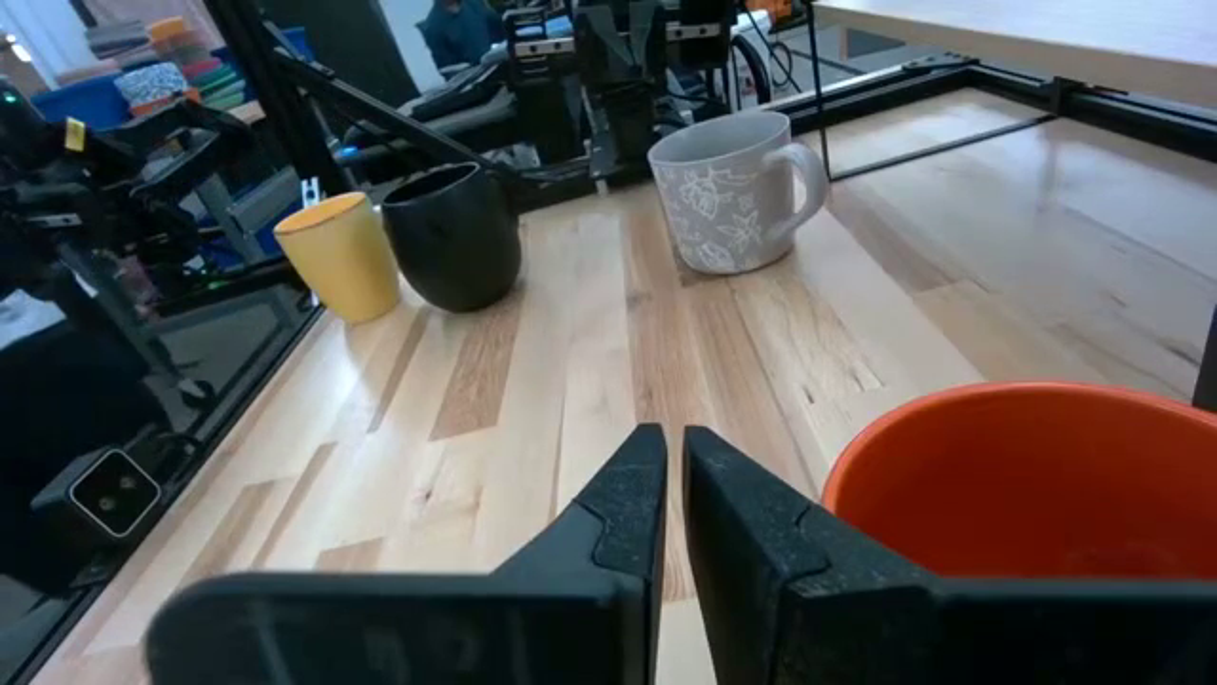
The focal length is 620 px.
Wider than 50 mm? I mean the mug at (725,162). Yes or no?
Yes

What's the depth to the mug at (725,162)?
408 mm

